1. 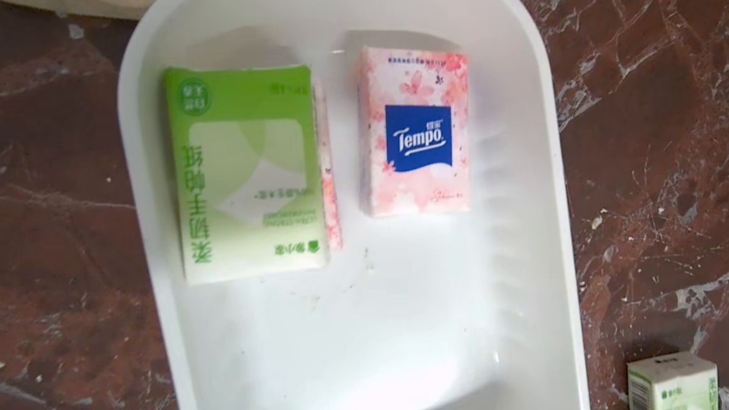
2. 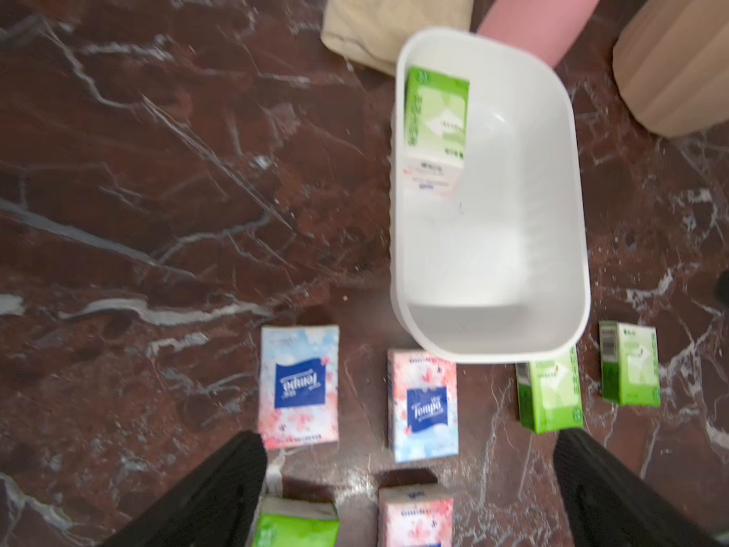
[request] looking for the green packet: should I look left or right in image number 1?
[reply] Left
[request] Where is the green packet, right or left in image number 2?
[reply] Right
